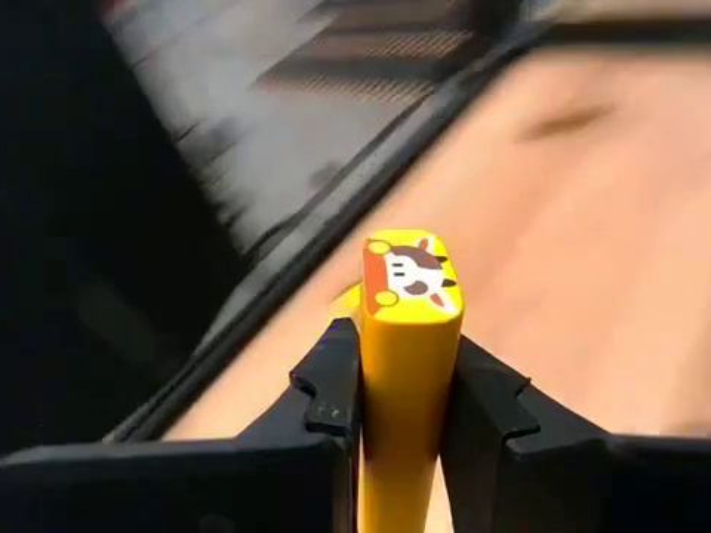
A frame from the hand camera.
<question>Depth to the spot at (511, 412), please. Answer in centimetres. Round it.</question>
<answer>around 7 centimetres</answer>
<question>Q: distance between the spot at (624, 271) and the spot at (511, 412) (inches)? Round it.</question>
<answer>around 14 inches</answer>
